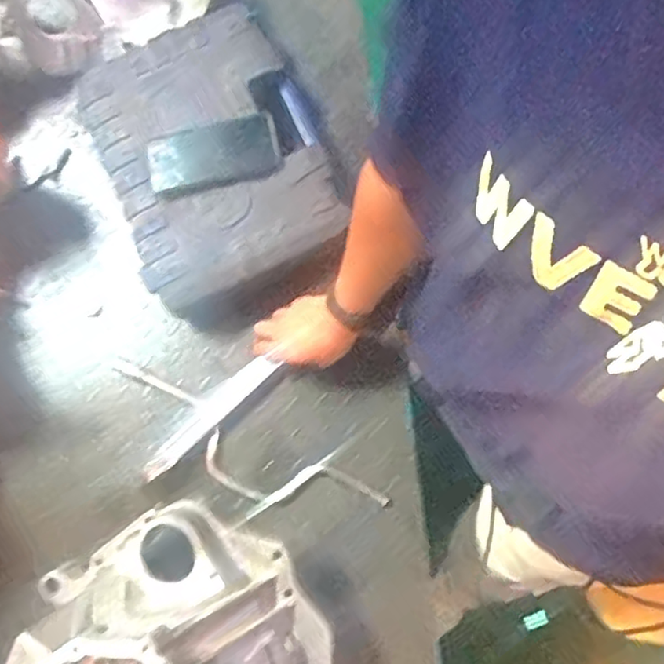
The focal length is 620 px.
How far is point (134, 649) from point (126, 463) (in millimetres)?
284

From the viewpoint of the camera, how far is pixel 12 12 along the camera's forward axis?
0.768 m

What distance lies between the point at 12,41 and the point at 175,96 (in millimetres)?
241

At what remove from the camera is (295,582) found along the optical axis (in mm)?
680

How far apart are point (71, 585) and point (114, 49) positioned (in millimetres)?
676

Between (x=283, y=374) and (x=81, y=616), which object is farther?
(x=283, y=374)

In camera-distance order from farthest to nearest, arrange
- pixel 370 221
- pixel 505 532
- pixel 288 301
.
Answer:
pixel 288 301, pixel 505 532, pixel 370 221

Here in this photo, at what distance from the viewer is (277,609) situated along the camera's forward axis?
65.9 cm

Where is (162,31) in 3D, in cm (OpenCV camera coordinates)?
(-22.8, -40.2, 83.3)

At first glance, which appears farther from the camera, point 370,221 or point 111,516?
point 111,516

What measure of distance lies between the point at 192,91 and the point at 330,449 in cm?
48.3

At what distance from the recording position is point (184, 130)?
0.776 meters

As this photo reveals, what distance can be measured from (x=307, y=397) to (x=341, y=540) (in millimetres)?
180

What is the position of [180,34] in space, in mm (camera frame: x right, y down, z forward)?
(-194, -382, 800)

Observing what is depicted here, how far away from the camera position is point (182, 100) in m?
0.781

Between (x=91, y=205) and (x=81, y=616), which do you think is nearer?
(x=81, y=616)

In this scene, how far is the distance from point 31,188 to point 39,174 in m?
0.023

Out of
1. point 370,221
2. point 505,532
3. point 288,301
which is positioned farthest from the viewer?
point 288,301

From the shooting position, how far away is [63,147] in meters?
0.859

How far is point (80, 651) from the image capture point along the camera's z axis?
55.9 centimetres

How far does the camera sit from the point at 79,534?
77.9cm

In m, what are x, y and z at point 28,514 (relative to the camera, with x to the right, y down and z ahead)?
(-0.367, 0.221, 0.753)

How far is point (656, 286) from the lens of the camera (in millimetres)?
278
